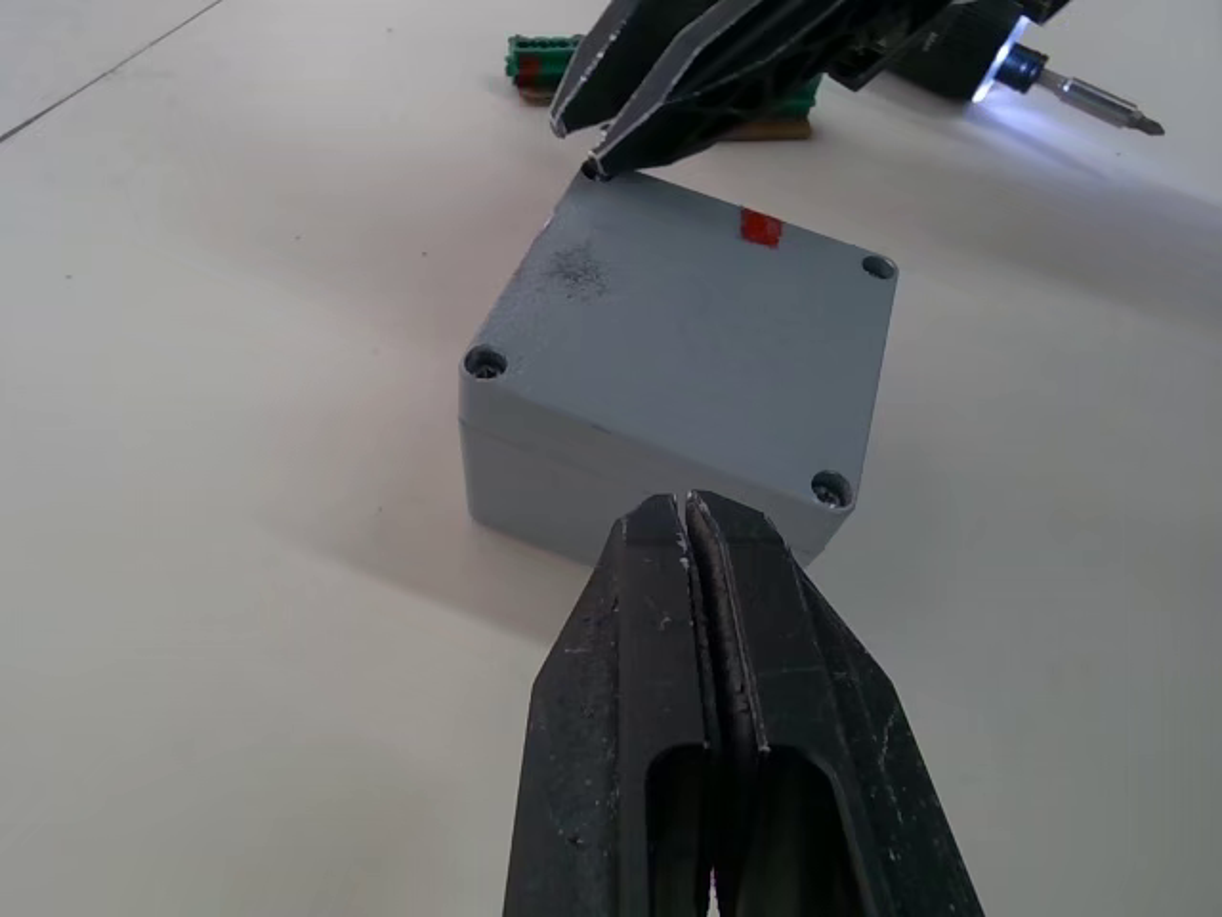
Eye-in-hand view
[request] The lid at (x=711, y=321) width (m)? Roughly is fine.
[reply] That'd be about 0.07 m.
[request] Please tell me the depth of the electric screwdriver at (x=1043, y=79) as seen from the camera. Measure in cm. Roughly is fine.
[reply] Its depth is about 29 cm.
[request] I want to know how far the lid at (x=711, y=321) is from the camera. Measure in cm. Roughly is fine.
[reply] Maybe 15 cm.
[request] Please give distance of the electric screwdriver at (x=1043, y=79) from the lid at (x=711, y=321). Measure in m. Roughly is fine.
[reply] Best guess: 0.24 m.
